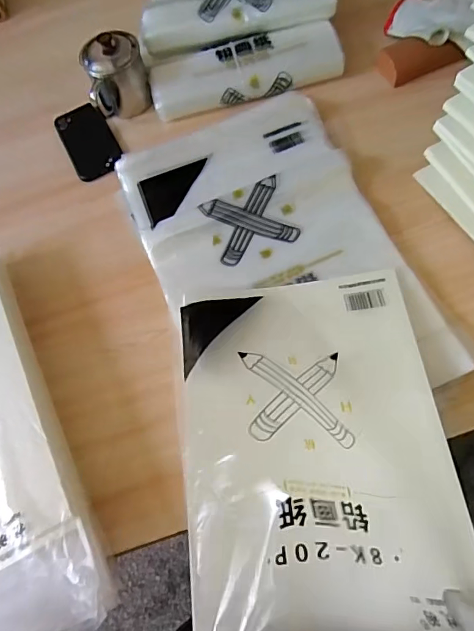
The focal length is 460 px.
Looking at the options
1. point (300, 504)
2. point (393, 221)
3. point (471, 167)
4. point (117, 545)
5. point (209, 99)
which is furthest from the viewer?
point (209, 99)

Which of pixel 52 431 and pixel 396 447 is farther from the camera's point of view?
pixel 52 431

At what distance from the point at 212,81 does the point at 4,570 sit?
677mm

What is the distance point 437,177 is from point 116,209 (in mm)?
445

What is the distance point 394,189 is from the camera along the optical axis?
63.1cm

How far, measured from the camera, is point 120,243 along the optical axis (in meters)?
0.643

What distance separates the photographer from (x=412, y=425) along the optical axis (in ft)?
1.491

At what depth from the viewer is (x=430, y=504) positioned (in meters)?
0.408

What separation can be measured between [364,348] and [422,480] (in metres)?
0.146

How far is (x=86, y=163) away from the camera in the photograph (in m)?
0.701

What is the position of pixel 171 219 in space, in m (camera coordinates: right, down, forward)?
(-0.088, -0.129, 0.617)

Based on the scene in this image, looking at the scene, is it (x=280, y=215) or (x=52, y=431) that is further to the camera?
(x=280, y=215)

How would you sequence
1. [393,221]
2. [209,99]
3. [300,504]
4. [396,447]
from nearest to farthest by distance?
1. [300,504]
2. [396,447]
3. [393,221]
4. [209,99]

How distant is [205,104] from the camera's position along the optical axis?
698mm

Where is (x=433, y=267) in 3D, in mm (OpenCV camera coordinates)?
(247, -60, 574)

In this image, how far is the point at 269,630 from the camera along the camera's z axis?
336 mm

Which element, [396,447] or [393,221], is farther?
[393,221]

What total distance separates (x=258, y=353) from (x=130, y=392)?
178 mm

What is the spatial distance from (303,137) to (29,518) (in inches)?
22.82

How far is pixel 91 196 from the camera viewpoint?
0.682 m

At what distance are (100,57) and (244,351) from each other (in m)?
0.514

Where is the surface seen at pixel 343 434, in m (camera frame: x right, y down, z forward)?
(0.103, 0.115, 0.443)

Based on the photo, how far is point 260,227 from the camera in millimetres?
610
